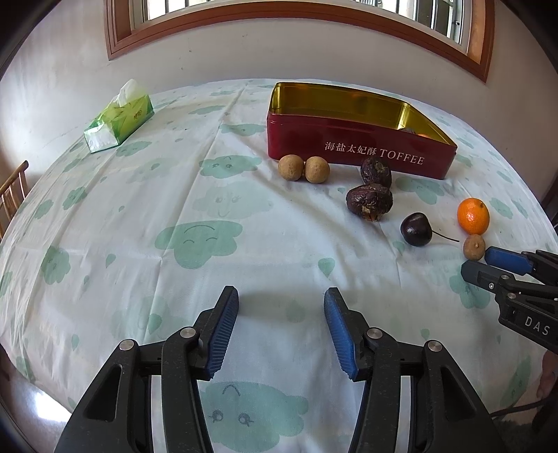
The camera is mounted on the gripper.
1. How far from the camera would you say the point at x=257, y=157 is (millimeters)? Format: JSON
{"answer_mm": 220}
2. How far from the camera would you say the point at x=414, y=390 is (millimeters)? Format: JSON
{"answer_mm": 53}
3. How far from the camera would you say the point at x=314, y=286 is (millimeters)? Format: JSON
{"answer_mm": 131}
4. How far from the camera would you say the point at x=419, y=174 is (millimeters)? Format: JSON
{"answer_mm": 215}
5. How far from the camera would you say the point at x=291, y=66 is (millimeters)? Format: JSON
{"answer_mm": 545}
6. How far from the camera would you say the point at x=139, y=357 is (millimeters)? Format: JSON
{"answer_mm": 60}
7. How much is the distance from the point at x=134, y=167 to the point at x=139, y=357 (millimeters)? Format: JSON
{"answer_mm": 250}
